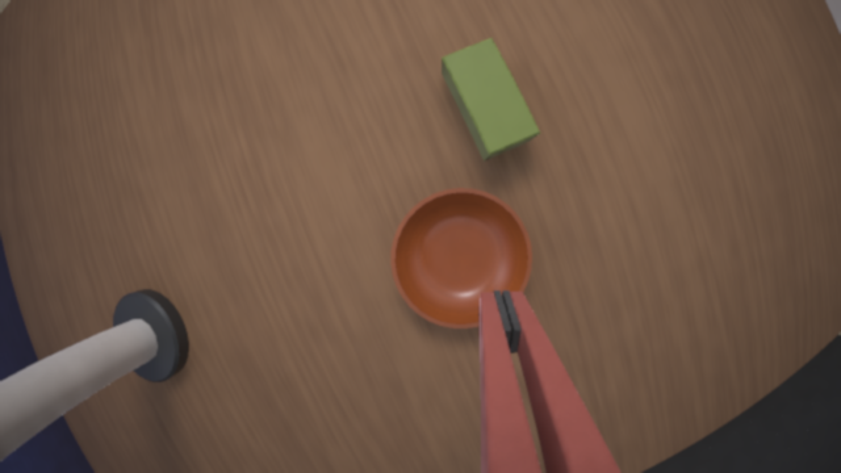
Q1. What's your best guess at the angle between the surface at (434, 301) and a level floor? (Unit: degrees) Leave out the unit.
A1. 49

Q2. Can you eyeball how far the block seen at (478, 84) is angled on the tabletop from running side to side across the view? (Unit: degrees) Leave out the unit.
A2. 66

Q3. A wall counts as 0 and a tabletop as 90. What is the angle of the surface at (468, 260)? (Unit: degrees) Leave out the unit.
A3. 90

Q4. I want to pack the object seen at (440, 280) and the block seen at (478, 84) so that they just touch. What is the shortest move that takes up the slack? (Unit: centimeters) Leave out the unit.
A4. 2.3

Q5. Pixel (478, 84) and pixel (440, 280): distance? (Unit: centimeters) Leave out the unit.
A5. 14.4

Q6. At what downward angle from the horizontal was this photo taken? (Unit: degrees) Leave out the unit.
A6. 85

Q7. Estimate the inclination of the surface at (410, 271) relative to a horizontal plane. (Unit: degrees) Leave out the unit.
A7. 49

